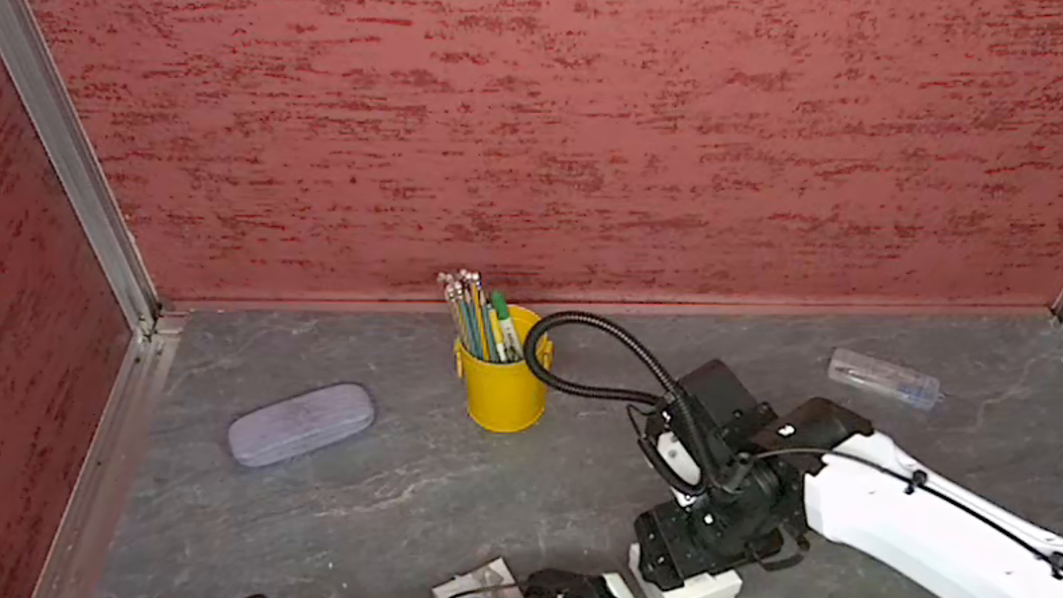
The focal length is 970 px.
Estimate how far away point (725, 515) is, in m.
0.736
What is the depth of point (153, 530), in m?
1.035
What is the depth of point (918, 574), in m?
0.577
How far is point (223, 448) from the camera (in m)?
1.078
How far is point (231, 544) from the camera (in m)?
1.020
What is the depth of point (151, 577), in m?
0.995
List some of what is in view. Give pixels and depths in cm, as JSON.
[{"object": "purple glasses case", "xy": [297, 422], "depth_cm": 107.4}]
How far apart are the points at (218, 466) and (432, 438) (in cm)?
23.7
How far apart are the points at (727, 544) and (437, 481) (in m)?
0.410
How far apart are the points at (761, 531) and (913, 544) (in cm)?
17.0
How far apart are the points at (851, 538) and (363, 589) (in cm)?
55.2
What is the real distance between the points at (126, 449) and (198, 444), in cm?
10.1
